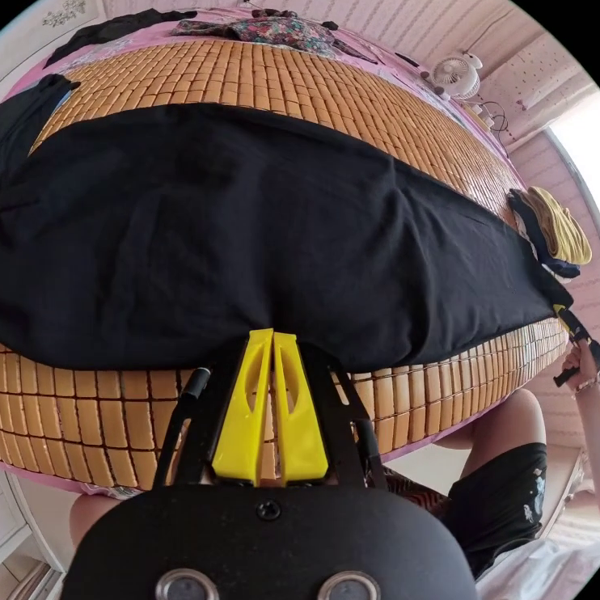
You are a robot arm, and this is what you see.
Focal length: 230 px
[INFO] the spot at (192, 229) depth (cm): 16.7
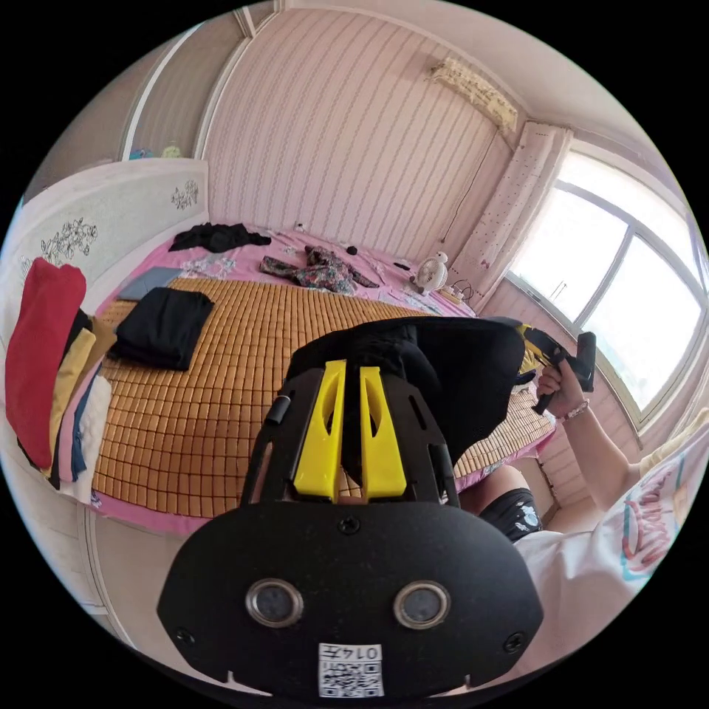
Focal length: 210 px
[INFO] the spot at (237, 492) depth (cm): 29.1
